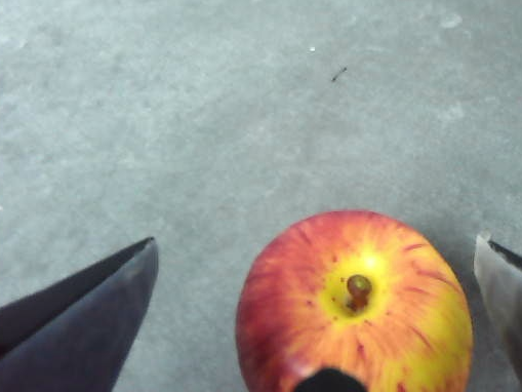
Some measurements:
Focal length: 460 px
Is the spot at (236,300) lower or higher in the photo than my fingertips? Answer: The spot at (236,300) is lower in the photo.
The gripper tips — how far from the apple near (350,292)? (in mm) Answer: Close to 15 millimetres.
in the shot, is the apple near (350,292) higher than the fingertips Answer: No.
